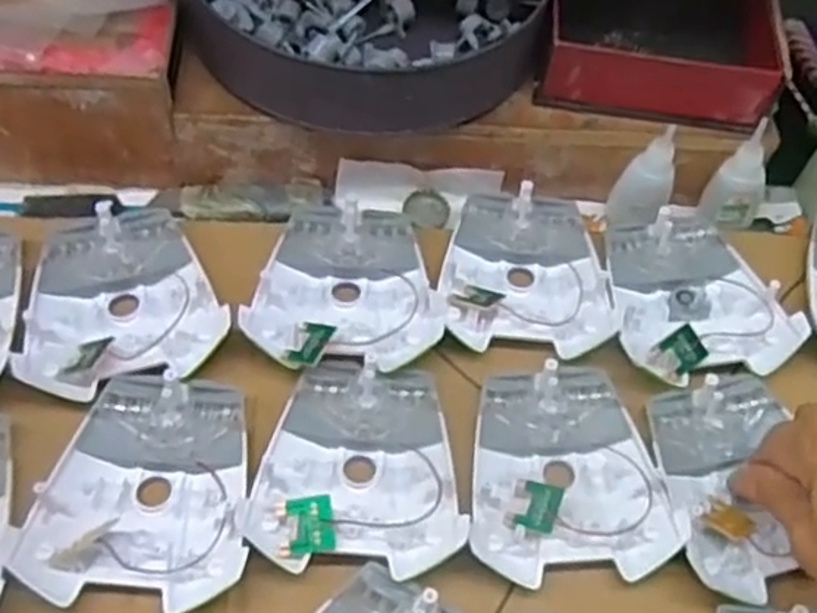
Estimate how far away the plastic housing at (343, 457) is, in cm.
43.2
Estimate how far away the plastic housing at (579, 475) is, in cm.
44.6
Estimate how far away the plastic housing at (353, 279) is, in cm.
48.4
